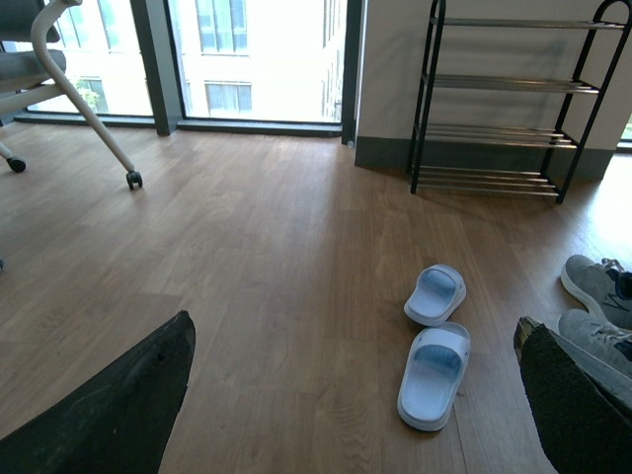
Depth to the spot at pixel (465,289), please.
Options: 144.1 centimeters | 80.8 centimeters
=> 80.8 centimeters
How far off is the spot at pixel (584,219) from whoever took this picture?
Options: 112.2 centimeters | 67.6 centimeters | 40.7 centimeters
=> 112.2 centimeters
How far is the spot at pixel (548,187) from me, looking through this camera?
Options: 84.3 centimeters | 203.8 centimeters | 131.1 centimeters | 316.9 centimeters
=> 131.1 centimeters
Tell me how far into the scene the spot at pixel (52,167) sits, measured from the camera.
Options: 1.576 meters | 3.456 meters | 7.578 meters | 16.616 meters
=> 1.576 meters
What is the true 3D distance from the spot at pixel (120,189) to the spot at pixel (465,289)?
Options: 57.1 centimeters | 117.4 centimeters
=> 117.4 centimeters
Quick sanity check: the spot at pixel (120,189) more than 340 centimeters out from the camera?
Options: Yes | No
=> No
